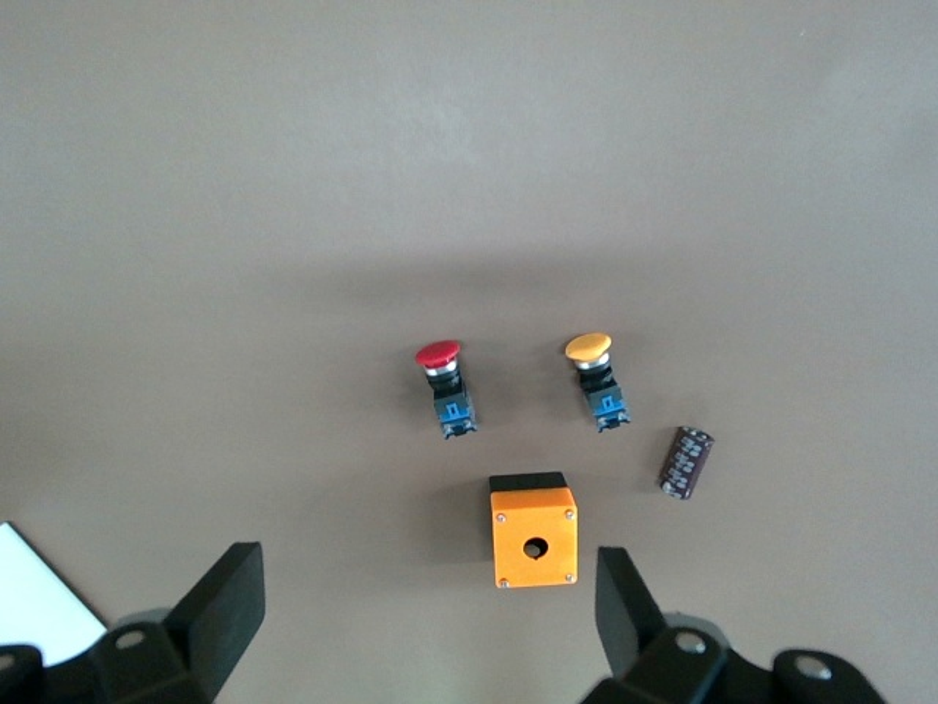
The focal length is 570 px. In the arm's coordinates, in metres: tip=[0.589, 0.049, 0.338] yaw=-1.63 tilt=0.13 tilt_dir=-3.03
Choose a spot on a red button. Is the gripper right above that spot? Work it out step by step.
Red button: at (441, 352)
Where the gripper would land: (447, 328)
Error right in the image ≈ -0.004 m
Error up in the image ≈ -0.016 m
Image right, in the arm's axes = (cos(yaw), sin(yaw)) = (cos(-1.63), sin(-1.63)) = (-0.059, -0.998)
Image up, in the arm's axes = (-sin(yaw), cos(yaw)) = (0.998, -0.059)
Move = error right × image right + error up × image up = -0.004 × (-0.059, -0.998) + (-0.016) × (0.998, -0.059) = (-0.016, 0.005) m
Goal = tip + move = (0.589, 0.049) + (-0.016, 0.005) = (0.573, 0.054) m
Length of the move = √((-0.016)² + 0.005²) = 0.017 m
Lined up (within 0.02 m)? 0.017 < 0.02, so yes
